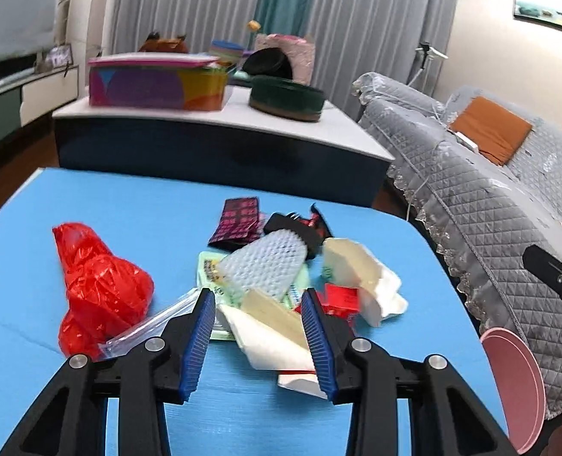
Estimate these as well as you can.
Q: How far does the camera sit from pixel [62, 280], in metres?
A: Around 0.195 metres.
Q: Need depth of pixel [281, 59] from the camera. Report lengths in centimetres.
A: Around 66.0 centimetres.
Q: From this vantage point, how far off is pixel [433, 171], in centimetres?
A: Around 93.7 centimetres.
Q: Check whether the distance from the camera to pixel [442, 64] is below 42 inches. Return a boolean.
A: False
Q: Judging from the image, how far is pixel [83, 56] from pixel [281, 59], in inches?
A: Around 59.6 inches.
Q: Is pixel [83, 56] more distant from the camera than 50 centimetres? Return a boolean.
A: True
